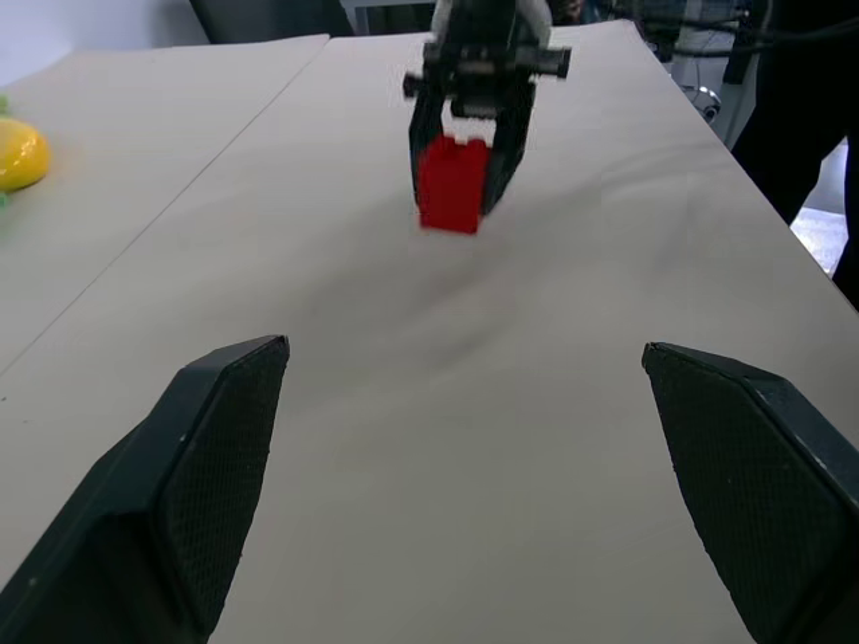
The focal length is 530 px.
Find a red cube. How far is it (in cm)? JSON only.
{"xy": [450, 185], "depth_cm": 26.1}
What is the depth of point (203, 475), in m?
0.065
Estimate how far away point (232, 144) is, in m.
0.479
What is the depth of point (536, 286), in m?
0.272
